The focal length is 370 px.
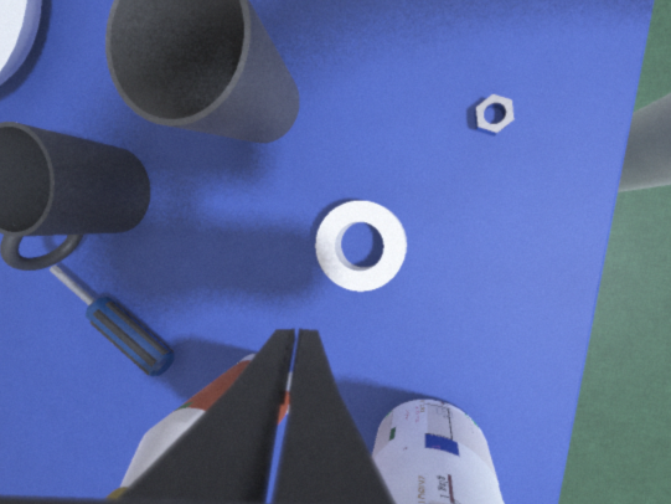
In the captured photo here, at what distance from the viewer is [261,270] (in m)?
0.27

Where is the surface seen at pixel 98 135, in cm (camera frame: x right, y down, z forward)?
(-19.5, -9.5, 29.8)

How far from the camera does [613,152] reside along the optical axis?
0.22 metres

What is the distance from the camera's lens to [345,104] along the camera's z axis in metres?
0.25

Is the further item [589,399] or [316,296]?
[589,399]

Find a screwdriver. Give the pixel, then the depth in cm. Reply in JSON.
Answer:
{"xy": [123, 329], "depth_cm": 28.3}

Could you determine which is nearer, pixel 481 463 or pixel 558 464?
pixel 481 463

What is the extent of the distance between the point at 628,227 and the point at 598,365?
0.29m

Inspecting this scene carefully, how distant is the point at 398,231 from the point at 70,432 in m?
0.35

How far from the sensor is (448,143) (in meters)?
0.24

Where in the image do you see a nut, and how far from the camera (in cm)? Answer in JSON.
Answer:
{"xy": [494, 103], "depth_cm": 22.2}

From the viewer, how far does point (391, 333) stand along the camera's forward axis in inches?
10.04

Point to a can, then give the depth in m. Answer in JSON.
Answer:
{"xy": [435, 458], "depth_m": 0.186}

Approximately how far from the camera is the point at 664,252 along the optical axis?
74.7 centimetres

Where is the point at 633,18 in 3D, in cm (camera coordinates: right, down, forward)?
(16.3, -12.8, 21.0)

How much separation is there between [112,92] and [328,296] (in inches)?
9.36

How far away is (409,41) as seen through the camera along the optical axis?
0.24 metres

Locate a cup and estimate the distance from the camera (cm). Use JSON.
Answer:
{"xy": [197, 54], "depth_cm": 22.3}

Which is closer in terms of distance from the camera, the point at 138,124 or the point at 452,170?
the point at 452,170

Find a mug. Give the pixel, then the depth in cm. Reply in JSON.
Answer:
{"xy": [77, 193], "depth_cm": 22.9}

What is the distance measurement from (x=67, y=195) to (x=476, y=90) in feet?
0.85

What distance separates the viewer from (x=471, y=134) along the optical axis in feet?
0.77
